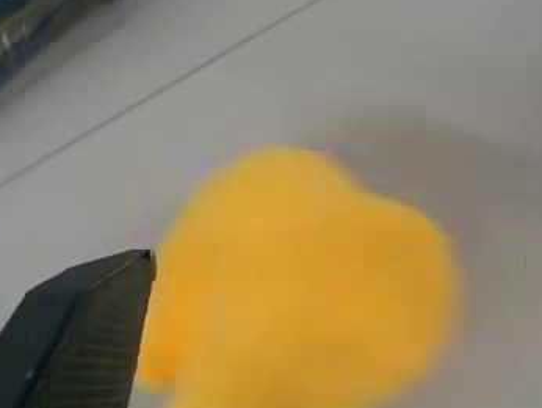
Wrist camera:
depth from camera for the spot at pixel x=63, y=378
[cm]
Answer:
6.9 centimeters
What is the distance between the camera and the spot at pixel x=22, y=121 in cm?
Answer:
28.5 centimeters
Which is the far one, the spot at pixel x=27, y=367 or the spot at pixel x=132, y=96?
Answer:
the spot at pixel x=132, y=96
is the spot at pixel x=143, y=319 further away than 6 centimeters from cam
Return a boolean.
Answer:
true
